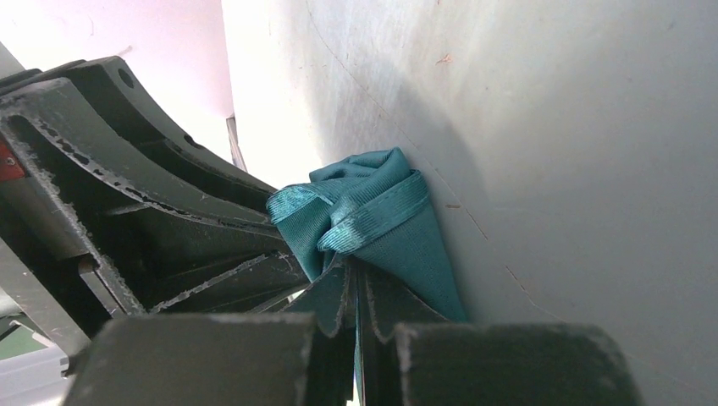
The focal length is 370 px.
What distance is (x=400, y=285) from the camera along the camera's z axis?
95 mm

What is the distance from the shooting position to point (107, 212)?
117 mm

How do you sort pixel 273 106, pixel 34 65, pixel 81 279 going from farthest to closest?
pixel 34 65 → pixel 273 106 → pixel 81 279

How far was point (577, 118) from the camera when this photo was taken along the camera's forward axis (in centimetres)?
6.1

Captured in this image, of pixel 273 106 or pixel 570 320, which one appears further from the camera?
pixel 273 106

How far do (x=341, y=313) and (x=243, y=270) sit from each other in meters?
0.081

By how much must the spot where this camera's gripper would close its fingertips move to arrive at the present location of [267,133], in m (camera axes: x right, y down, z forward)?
(-0.079, -0.076, 0.161)

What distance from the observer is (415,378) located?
0.030m

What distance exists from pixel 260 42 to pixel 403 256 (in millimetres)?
218

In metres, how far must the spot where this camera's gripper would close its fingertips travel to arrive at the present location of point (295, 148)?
0.113

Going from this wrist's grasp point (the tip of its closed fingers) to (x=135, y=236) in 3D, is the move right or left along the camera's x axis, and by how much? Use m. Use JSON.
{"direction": "left", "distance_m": 0.080}

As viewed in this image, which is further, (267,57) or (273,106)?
(273,106)

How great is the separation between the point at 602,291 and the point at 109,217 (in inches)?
5.43

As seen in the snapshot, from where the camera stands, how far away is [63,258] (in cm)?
11.7

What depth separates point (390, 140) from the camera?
0.122m

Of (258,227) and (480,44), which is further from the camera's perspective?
(258,227)

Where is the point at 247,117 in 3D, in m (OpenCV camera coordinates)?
(-0.122, -0.091, 0.387)

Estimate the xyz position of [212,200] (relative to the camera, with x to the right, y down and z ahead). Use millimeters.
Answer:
(-54, -1, 132)

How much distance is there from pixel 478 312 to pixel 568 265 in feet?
0.118

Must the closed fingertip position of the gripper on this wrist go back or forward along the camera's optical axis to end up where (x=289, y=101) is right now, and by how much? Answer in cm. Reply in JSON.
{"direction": "forward", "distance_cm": 7.7}

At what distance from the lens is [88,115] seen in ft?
0.357

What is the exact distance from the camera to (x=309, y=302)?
83mm

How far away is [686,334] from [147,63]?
564 millimetres

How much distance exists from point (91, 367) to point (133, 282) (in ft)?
0.370

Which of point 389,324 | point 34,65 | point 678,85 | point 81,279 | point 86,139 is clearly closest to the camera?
point 678,85

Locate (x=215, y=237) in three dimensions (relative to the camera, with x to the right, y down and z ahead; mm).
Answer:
(-55, 13, 138)

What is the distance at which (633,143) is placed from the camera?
54 millimetres
